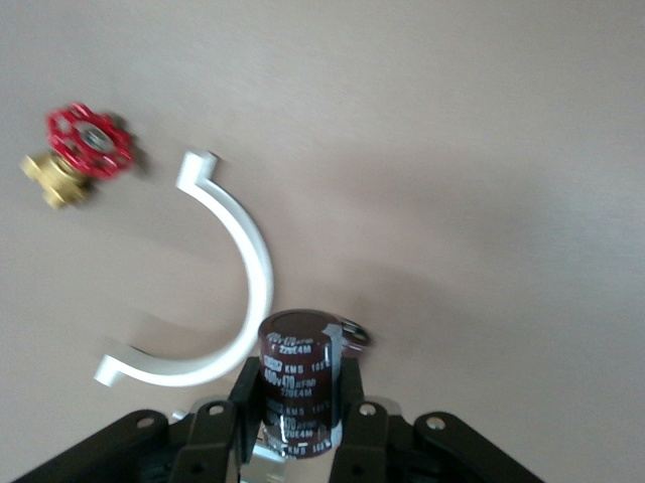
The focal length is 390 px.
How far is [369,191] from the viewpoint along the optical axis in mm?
267

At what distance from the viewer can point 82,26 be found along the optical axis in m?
0.26

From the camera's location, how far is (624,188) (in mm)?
248

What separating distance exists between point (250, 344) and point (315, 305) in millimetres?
55

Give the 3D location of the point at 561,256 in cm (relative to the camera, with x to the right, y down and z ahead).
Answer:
(16.0, 0.7, 26.3)

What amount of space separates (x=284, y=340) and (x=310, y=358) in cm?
1.0

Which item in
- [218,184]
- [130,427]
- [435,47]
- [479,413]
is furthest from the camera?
[479,413]

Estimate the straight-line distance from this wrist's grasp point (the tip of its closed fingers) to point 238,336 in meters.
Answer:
0.15

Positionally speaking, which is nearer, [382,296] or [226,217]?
[226,217]

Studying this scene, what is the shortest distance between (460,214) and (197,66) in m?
0.20

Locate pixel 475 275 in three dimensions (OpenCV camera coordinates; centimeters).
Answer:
(10.5, 2.1, 27.4)

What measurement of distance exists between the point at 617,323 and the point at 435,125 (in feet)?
0.62

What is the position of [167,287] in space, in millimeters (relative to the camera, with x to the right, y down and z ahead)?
(-123, 32, 302)

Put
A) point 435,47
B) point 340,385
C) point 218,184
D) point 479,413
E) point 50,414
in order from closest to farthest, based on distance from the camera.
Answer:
point 340,385 → point 435,47 → point 218,184 → point 479,413 → point 50,414

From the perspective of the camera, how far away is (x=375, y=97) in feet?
0.82

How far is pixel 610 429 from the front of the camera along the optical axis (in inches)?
11.49

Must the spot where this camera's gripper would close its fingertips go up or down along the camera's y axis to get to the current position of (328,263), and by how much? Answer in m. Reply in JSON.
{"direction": "up", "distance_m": 0.050}

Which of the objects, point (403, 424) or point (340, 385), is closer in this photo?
point (403, 424)

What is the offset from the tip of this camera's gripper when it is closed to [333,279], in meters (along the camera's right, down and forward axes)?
(0.016, -0.038, 0.121)

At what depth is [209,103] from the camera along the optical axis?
0.864ft

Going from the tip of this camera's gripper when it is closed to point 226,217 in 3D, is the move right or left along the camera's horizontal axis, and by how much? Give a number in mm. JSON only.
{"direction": "left", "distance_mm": 55}

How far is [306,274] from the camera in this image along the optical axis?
0.29 metres

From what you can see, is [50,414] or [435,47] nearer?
[435,47]

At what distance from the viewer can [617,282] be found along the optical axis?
0.26 metres

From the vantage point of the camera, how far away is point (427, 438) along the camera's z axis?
105 mm

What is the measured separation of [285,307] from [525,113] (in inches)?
8.25

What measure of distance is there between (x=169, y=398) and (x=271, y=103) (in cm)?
25.5
